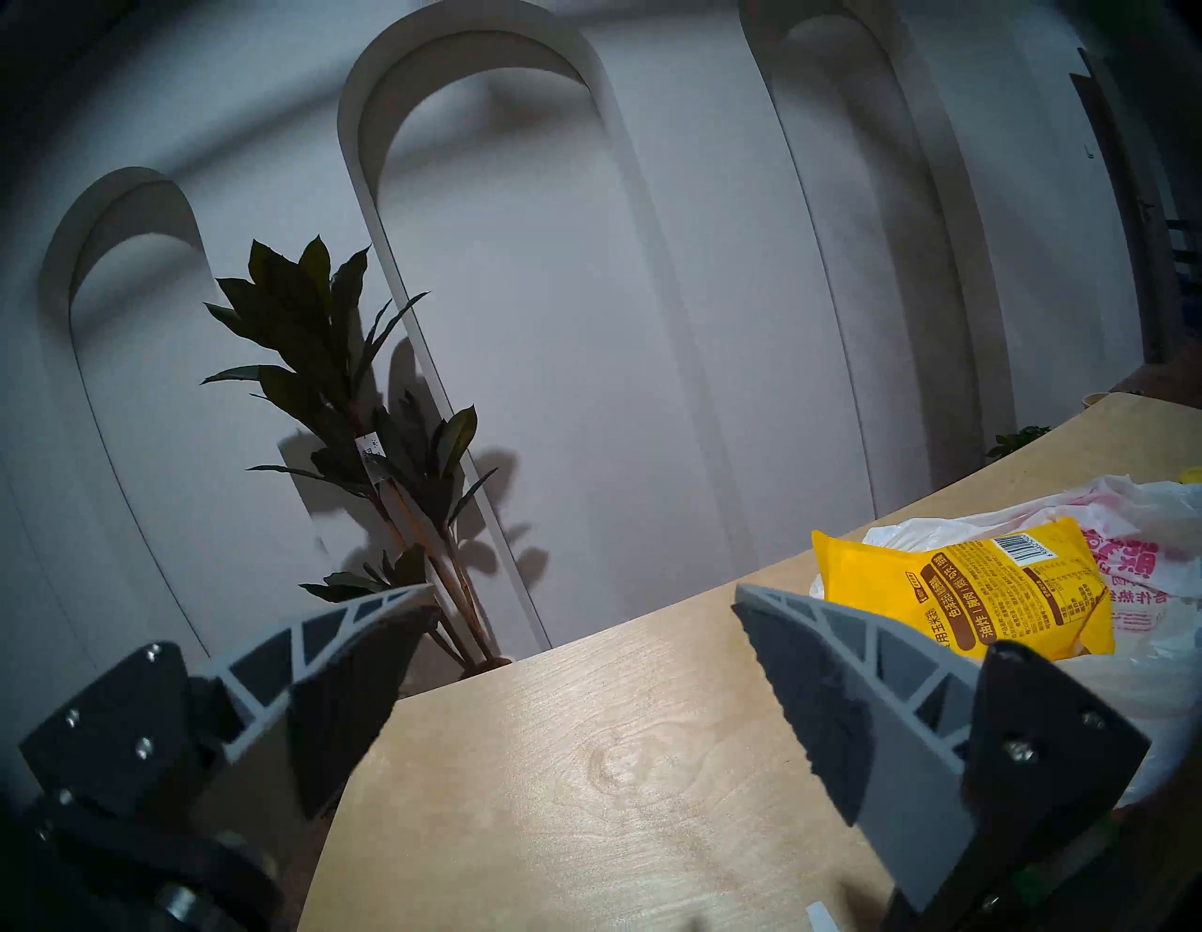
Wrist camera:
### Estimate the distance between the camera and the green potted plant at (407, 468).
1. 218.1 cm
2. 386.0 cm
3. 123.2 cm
3. 123.2 cm

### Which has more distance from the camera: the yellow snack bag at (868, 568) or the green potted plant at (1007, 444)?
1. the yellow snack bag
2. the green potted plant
2. the green potted plant

